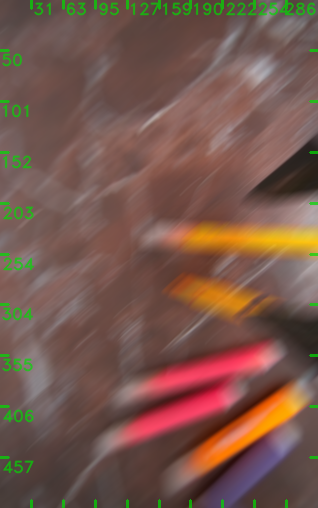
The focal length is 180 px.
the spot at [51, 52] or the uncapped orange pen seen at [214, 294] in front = uncapped orange pen seen at [214, 294]
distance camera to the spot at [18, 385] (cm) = 20.2
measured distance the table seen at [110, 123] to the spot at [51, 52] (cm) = 10.9
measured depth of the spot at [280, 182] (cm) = 7.1
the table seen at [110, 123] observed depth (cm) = 18.3
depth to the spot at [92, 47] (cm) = 18.7
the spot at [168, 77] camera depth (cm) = 17.2
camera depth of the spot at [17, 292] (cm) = 20.3
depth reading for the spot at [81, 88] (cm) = 19.0
